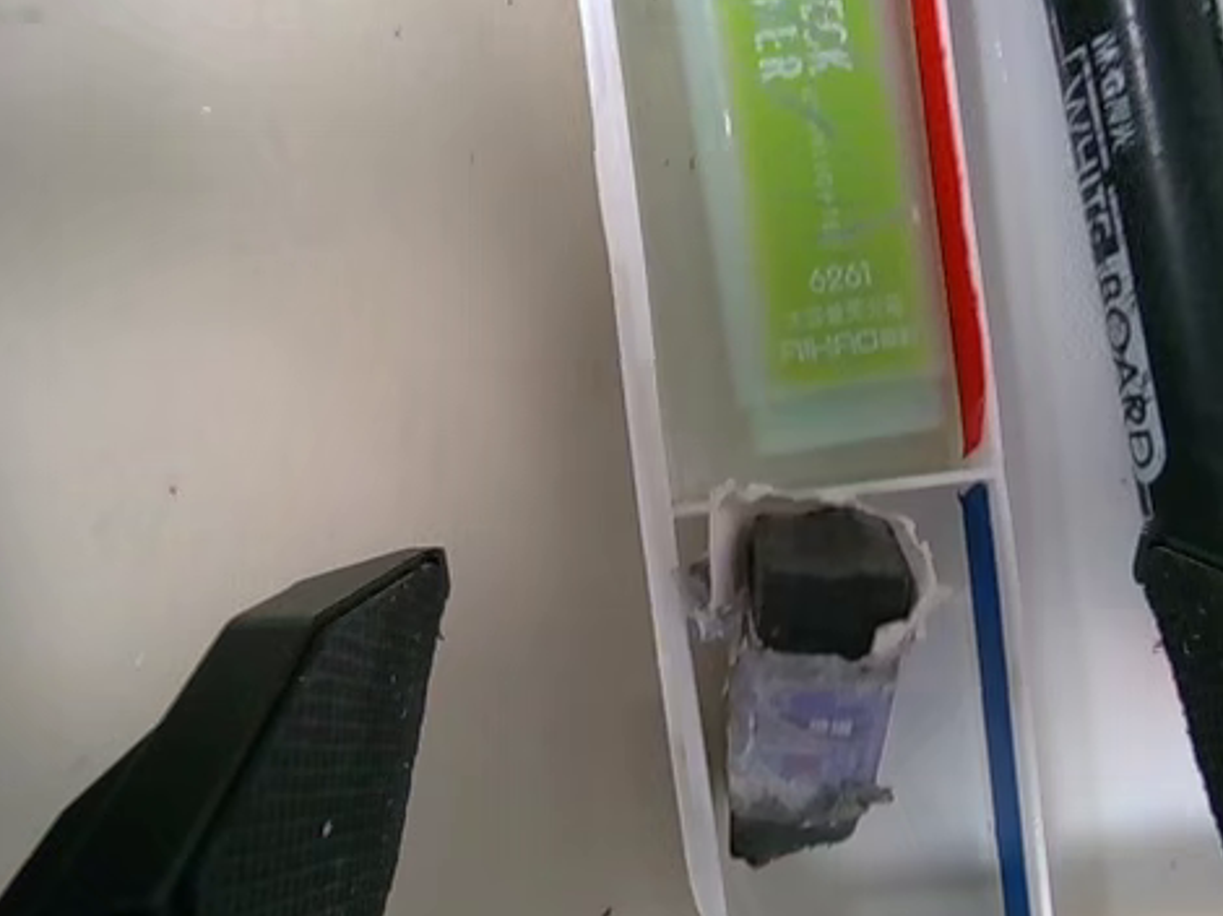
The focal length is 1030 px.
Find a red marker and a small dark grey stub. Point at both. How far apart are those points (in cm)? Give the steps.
Red marker: at (1185, 251), depth ~ 11.4 cm
Small dark grey stub: at (810, 641), depth ~ 10.2 cm
Offset in the image plane ~ 6.0 cm
Depth offset = 11.4 - 10.2 = 1.2 cm
Straight-line distance = sqrt(offset in the image plane**2 + depth offset**2) = sqrt(6.0**2 + 1.2**2) = 6.1 cm
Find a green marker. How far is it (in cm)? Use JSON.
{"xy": [805, 118], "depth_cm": 11.1}
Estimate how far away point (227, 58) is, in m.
0.126
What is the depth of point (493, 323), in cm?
12.9
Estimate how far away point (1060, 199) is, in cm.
12.7
